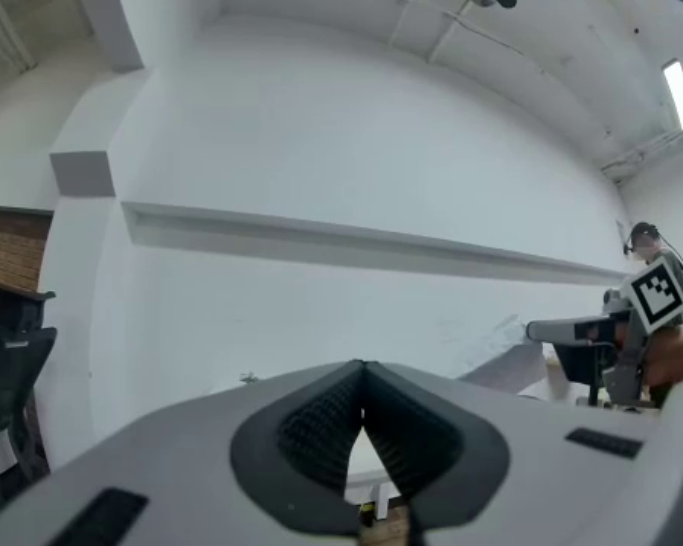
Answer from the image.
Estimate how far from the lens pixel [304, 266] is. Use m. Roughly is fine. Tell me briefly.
1.07 m or so.
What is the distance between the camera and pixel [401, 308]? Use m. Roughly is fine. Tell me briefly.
Pixel [401, 308] sits about 1.14 m away.
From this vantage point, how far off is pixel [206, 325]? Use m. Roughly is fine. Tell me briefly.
0.94 m from the camera.
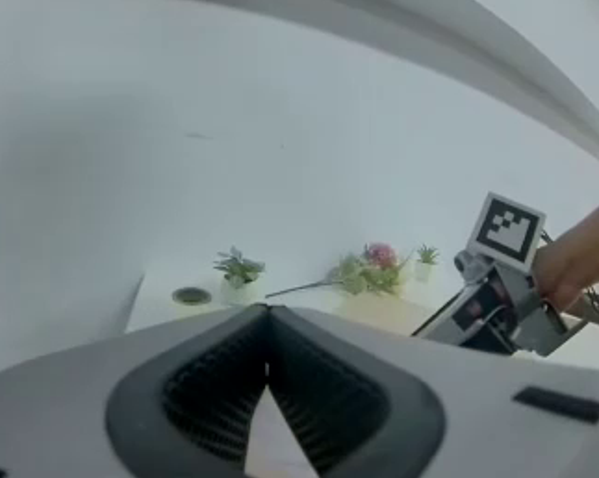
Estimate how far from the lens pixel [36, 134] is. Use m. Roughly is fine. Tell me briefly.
0.37 m or so.
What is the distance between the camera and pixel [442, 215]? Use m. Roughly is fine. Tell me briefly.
Pixel [442, 215] sits about 0.81 m away.
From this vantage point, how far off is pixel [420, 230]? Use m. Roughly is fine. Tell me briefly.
0.78 m from the camera.
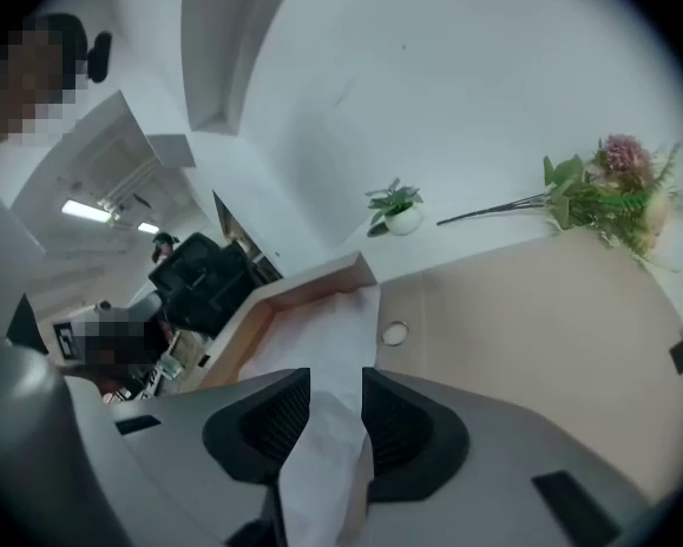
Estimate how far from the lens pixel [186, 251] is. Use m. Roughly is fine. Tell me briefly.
0.58 m or so.
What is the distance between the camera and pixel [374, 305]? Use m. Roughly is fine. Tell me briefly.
Pixel [374, 305] sits about 0.19 m away.
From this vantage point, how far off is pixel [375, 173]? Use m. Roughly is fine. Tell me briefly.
0.39 m from the camera.
